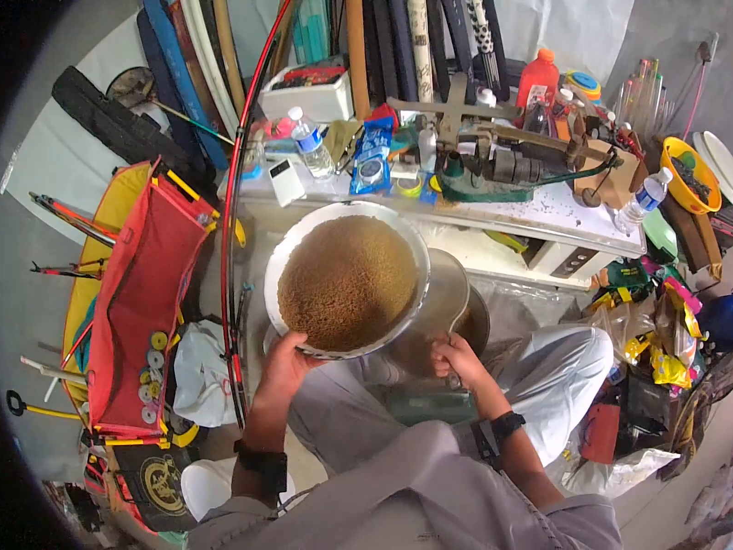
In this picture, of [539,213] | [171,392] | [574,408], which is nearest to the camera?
[574,408]

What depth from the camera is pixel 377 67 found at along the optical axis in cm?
60.9

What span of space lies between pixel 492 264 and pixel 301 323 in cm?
69.1

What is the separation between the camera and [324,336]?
42.3 centimetres

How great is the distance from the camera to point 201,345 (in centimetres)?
95.2

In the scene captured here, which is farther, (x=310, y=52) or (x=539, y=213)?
(x=310, y=52)

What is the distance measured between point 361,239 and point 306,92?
527mm

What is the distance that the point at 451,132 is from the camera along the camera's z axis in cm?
40.8

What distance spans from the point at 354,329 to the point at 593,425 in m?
0.88

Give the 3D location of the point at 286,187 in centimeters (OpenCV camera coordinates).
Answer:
(-22.5, -23.5, 72.0)

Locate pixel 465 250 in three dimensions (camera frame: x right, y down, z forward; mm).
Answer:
(333, -84, 900)

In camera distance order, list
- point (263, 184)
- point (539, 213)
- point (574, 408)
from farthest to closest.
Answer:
point (263, 184)
point (539, 213)
point (574, 408)

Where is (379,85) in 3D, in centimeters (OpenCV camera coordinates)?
(1.6, -52.5, 65.0)

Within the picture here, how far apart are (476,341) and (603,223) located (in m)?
0.51

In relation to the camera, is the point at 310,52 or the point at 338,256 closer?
the point at 338,256

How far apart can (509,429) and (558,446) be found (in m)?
0.16

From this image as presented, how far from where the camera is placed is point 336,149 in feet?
2.27

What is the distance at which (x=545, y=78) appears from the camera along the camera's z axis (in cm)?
46.1

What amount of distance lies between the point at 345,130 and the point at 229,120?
80.7 centimetres

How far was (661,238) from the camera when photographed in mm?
468

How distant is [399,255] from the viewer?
17.82 inches

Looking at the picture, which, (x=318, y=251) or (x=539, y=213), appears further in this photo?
(x=539, y=213)

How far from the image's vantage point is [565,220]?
1.729 feet
